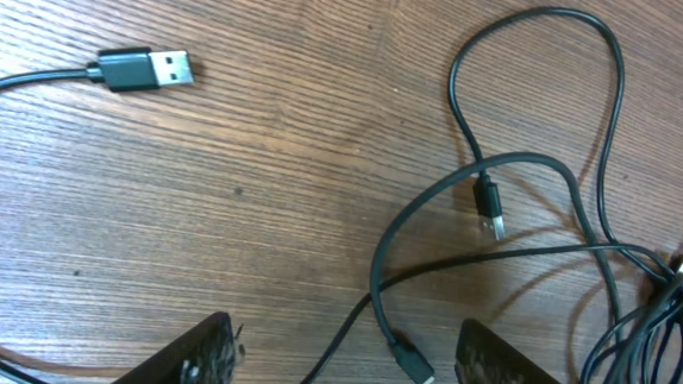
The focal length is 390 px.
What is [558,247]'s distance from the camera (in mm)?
220

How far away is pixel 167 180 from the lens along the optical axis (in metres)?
0.16

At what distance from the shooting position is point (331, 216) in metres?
0.18

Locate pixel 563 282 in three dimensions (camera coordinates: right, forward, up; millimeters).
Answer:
(133, 226, -54)

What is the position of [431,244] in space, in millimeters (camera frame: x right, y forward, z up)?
(46, 196, -27)

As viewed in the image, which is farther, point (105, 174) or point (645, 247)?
point (645, 247)

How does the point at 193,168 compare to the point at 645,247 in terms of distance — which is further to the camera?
the point at 645,247

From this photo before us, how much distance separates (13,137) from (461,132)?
7.31 inches

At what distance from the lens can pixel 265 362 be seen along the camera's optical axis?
0.18 meters

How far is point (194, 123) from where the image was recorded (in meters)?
0.16

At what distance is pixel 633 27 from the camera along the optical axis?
216 mm

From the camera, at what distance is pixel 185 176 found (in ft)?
0.52

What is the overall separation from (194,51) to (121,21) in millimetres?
26

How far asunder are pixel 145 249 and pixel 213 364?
0.09 m

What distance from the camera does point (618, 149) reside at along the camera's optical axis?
225 millimetres

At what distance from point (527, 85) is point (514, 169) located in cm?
4.5

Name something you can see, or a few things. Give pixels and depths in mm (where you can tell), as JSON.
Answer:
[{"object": "flat USB plug", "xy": [146, 69], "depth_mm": 143}, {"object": "cables", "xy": [653, 323]}, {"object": "smaller plug", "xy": [489, 208], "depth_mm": 197}]

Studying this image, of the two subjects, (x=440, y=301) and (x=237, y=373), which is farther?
(x=440, y=301)
